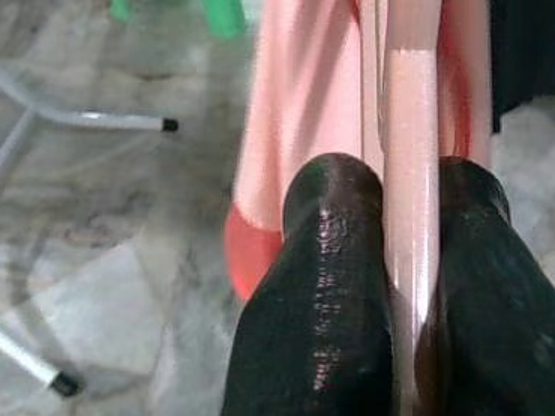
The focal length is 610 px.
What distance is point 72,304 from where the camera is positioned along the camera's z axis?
987 mm

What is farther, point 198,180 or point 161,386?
point 198,180

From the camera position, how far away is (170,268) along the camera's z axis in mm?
997

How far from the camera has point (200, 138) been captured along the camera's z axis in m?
1.146

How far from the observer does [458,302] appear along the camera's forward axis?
6.3 centimetres

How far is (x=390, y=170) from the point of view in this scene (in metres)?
0.073

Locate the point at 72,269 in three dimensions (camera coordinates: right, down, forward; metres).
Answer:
(-0.321, 0.095, 1.021)

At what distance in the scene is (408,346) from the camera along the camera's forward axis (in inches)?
2.63

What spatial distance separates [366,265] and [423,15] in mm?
31

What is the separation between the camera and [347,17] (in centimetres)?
17.2

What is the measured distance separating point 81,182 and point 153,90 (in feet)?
0.798

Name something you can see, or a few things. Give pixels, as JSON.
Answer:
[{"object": "hanger", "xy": [410, 95]}]

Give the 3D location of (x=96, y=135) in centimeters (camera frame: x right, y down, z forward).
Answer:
(-33.6, -13.7, 118.3)

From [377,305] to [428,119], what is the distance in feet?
0.081

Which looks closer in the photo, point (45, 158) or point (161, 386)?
point (161, 386)

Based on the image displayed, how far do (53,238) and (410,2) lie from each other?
1.063 metres

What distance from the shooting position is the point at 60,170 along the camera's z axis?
3.752ft

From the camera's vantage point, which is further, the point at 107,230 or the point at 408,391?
the point at 107,230
